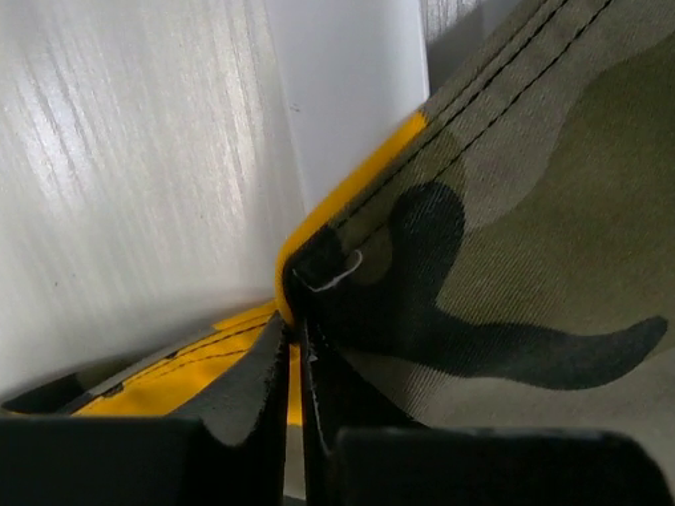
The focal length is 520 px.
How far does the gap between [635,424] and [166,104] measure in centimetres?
15.8

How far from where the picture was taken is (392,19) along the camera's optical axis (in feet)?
0.314

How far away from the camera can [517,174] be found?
0.120 meters

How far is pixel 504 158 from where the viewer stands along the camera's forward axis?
118 mm

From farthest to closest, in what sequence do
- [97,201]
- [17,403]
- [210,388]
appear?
[17,403] > [97,201] > [210,388]

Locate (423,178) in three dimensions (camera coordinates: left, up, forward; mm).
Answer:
(-19, 17, 119)

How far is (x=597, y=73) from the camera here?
0.365 ft

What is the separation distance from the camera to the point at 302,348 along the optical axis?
11.2cm

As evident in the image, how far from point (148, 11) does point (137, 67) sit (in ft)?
0.042

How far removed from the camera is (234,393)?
8.6 cm

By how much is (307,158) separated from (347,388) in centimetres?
4.9

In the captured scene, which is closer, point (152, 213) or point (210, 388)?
point (210, 388)

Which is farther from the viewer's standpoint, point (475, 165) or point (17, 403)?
point (17, 403)

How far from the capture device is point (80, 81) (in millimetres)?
122

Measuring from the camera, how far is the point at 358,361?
0.141 m

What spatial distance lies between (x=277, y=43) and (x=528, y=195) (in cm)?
6.6

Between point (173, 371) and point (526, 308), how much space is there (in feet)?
0.326

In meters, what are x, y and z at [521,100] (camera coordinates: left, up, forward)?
(-0.039, 0.033, 0.113)

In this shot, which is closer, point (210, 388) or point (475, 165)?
point (210, 388)

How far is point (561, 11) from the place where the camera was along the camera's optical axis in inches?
4.22

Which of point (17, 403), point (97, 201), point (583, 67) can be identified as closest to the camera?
point (583, 67)

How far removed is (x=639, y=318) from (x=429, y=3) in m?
0.093

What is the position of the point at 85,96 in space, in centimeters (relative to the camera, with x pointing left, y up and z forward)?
(6.2, 3.9, 12.4)
